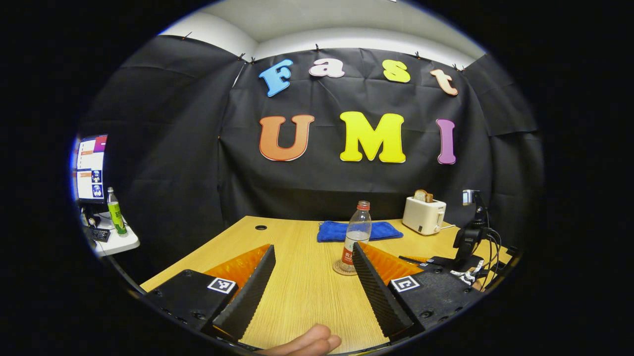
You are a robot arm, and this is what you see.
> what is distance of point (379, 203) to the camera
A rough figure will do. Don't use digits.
Seventy-four centimetres
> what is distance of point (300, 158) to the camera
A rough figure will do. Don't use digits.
Seventy-seven centimetres
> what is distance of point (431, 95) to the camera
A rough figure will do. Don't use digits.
Sixty-five centimetres
